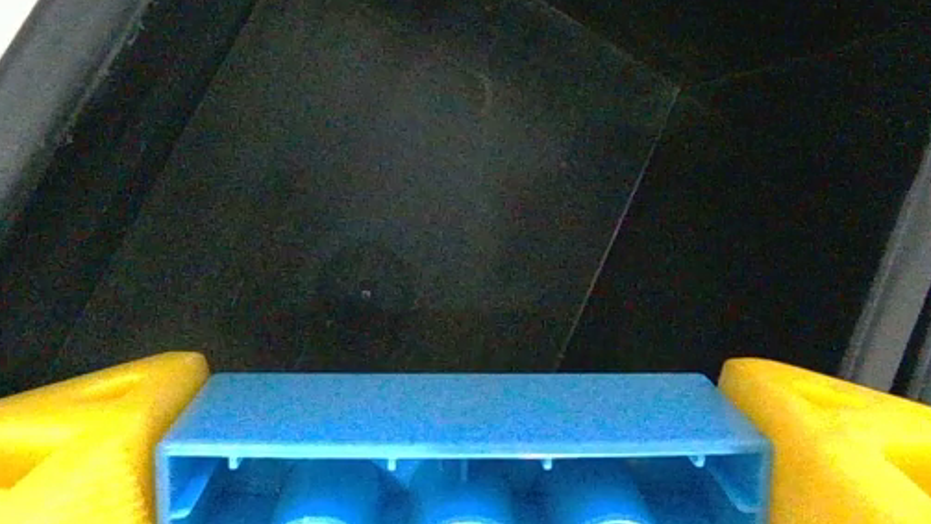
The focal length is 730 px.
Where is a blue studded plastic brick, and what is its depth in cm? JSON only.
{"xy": [459, 417], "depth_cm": 7.7}
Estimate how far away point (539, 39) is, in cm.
17.2
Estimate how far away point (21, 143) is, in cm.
7.3
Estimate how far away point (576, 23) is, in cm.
17.4
